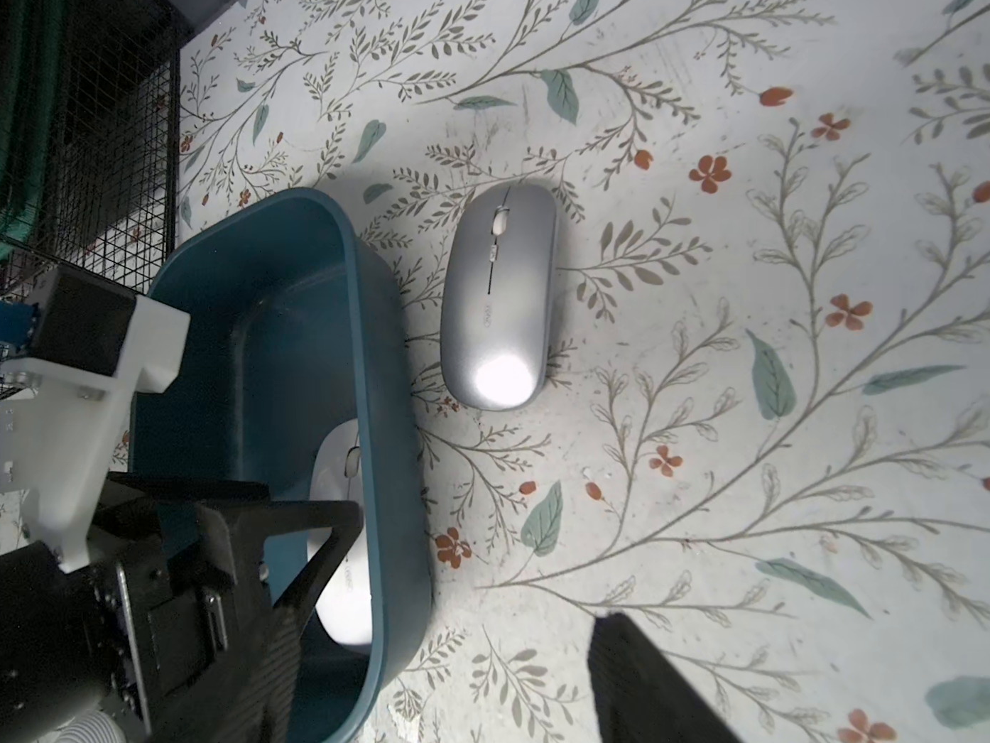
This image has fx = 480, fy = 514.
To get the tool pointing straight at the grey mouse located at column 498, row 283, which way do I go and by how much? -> Right by 0.023 m, up by 0.017 m
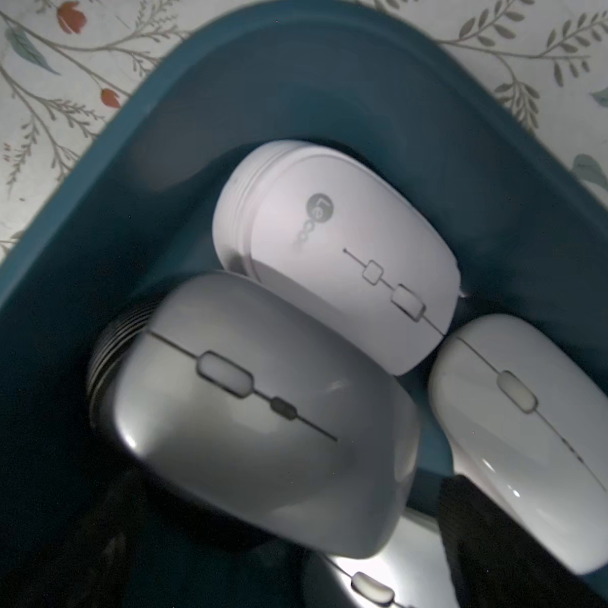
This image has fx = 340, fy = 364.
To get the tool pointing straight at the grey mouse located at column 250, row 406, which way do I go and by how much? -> Left by 0.012 m, up by 0.023 m
